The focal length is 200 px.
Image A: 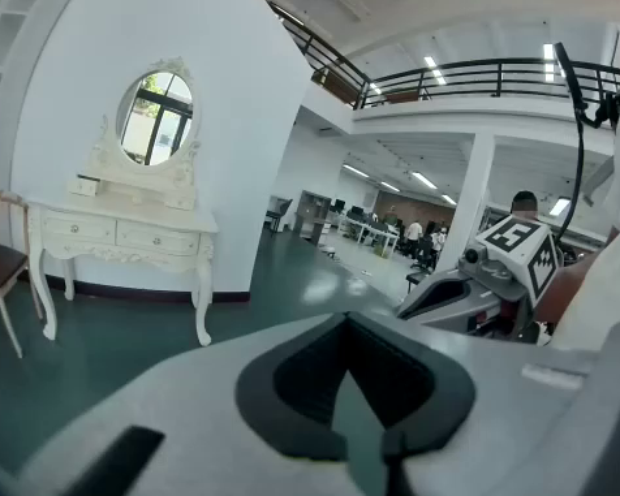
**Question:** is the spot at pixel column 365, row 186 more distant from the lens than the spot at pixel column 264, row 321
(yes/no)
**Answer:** Yes

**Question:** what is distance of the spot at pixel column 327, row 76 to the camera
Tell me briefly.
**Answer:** Approximately 3.10 meters.

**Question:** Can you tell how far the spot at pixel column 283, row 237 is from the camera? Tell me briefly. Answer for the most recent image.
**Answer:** Depth: 4.62 meters.

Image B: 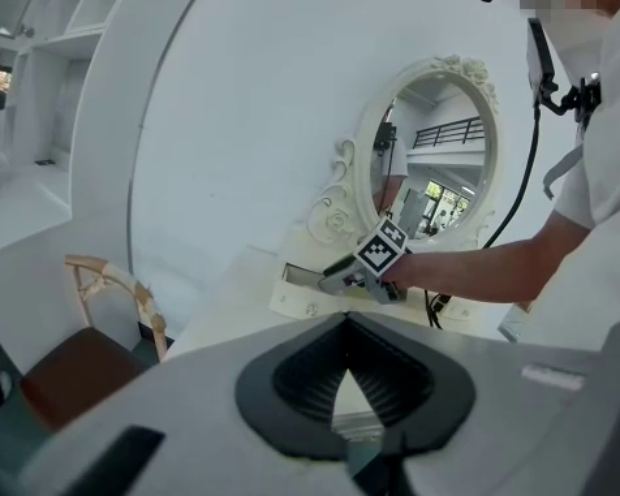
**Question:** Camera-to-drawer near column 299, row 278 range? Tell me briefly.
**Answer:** It's about 0.54 meters away.

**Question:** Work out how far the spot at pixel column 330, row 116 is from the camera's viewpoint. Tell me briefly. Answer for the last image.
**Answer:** Depth: 0.51 meters.

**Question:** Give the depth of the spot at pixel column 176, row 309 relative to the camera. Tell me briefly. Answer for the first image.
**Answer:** It's roughly 1.47 meters from the lens.

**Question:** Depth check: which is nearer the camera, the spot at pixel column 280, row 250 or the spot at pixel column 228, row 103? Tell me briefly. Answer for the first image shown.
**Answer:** Closer: the spot at pixel column 228, row 103

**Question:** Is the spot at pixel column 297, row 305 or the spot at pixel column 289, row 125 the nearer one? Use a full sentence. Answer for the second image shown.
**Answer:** The closer one is the spot at pixel column 297, row 305.

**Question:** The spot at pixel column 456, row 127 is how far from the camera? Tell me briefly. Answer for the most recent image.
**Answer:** It's 0.51 meters away.

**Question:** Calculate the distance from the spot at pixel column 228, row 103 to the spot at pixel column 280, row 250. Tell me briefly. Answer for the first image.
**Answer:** Close to 2.70 meters.

